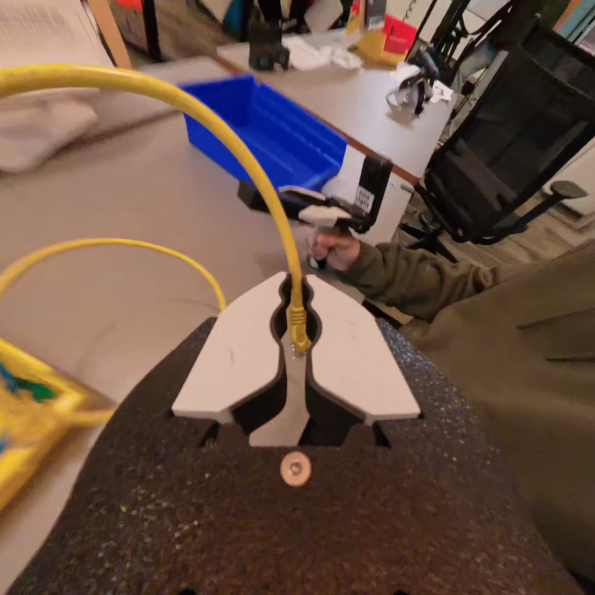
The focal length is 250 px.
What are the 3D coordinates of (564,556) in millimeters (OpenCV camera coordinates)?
(229, 223, 214)

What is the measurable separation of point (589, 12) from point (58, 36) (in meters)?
3.915

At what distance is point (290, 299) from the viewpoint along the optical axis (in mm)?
129

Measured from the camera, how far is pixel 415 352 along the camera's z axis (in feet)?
0.263

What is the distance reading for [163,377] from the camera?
2.82 inches

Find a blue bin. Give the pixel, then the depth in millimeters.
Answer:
(267, 135), 640 millimeters

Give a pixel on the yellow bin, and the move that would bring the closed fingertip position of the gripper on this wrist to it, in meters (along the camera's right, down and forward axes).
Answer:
[29,409], offset (-0.257, 0.118, 0.096)

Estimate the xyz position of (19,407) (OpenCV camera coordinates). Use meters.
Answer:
(-0.263, 0.104, 0.236)

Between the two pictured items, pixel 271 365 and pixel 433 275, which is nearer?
pixel 271 365

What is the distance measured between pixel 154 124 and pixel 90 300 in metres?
0.440

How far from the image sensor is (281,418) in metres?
0.322

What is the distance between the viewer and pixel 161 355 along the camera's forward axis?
317mm

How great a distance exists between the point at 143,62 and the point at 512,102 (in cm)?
259.6

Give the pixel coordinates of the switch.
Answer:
(254, 196)

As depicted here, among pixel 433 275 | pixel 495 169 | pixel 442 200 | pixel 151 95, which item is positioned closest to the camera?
pixel 151 95

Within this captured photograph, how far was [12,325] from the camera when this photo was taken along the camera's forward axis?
286 millimetres

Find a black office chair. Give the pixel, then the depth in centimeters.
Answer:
(515, 145), 99.1 centimeters

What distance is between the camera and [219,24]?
9.283ft

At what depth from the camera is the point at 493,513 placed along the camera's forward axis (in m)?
0.046

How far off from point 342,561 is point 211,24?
13.808ft

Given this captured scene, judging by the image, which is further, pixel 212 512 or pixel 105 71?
pixel 105 71

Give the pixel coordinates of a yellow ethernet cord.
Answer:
(225, 129)
